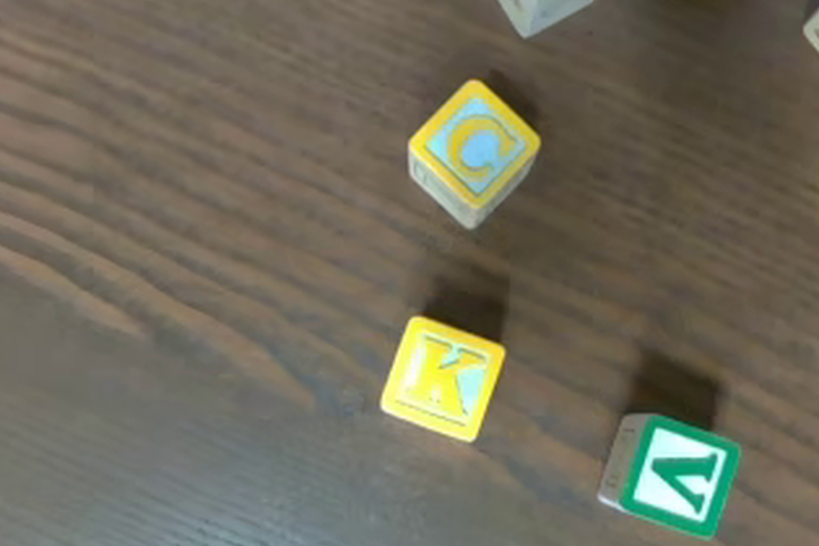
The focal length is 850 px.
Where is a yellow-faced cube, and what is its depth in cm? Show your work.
Pixel: (445, 367)
Edges: (425, 428), (460, 330)
Apparent span = sqrt((460 - 425)^2 + (428 - 330)^2) = 104 px
Real span ≈ 3.1 cm
Depth = focal length * real span / apparent span = 850 * 3.1 / 104 = 25.3 cm
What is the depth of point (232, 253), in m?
0.281
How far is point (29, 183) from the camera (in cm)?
28.0
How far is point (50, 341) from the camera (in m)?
0.278
